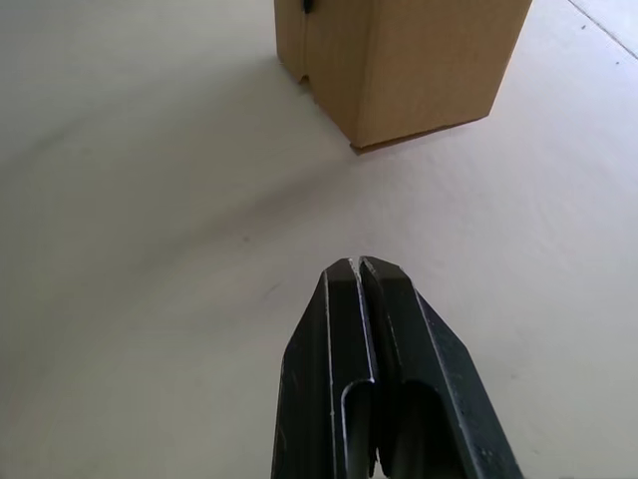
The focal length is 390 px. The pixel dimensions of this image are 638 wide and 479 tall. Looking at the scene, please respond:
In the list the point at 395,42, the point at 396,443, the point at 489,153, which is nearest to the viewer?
the point at 396,443

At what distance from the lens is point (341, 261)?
0.287 ft

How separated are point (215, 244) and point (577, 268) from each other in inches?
6.23

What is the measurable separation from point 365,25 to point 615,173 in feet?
0.491

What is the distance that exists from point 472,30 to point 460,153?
58mm

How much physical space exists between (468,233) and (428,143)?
0.168 ft

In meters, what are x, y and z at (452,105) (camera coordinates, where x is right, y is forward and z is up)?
(0.064, 0.186, 0.062)

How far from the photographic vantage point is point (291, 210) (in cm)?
17.5

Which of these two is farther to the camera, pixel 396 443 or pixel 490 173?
pixel 490 173

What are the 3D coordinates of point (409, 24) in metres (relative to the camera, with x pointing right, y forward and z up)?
(0.033, 0.142, 0.077)

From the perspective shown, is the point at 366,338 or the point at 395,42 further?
the point at 395,42

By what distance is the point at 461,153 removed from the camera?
195 mm

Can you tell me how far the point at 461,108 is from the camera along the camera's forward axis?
7.48 inches

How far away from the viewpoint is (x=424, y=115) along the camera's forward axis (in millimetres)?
185

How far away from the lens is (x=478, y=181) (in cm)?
18.8

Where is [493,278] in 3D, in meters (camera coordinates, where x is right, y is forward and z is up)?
(0.075, 0.166, -0.019)

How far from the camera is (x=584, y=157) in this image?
197 millimetres

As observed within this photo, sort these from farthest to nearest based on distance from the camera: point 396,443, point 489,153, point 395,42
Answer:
point 489,153
point 395,42
point 396,443

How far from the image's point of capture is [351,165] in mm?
188

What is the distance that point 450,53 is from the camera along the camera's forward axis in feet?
0.524

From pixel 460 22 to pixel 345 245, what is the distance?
9.9cm

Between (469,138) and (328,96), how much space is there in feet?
0.246

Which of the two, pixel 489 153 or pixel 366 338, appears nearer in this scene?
pixel 366 338
